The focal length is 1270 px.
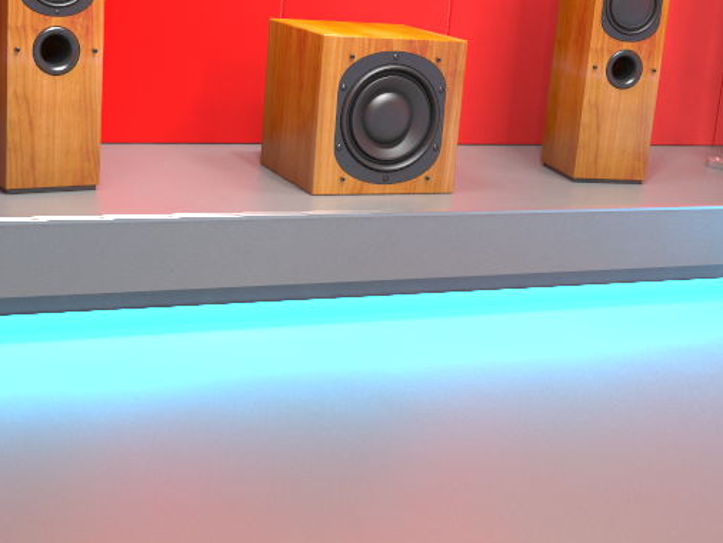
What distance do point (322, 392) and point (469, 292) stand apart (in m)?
0.82

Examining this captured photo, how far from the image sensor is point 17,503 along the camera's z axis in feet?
6.07

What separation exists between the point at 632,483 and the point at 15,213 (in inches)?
50.1

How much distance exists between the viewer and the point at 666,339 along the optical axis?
2.86 m

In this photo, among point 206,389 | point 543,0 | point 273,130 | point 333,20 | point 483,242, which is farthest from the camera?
point 543,0

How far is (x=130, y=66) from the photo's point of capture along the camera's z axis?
10.6 ft

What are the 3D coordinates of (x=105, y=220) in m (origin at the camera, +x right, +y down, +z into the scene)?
(-0.50, -0.10, 2.48)

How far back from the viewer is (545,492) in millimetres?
2027

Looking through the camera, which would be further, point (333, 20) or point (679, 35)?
point (679, 35)

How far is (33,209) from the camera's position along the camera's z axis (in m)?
2.52

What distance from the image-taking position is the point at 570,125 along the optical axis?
10.7 ft

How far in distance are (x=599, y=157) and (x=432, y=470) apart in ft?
4.66

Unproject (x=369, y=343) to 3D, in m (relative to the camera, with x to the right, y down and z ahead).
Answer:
(0.02, 0.15, 2.67)

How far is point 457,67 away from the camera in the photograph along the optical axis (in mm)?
2907

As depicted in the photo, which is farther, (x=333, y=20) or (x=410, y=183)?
(x=333, y=20)

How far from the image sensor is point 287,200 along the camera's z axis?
2780 millimetres

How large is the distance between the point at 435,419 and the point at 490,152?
4.81ft

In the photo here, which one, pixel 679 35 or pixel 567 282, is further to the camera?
pixel 679 35

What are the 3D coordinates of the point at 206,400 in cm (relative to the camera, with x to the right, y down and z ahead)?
(-28, 23, 229)

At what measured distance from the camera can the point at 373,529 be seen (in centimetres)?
186

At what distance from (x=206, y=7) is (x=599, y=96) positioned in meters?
1.03

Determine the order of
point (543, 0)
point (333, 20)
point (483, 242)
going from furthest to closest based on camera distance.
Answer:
point (543, 0), point (333, 20), point (483, 242)

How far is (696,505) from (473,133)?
184cm
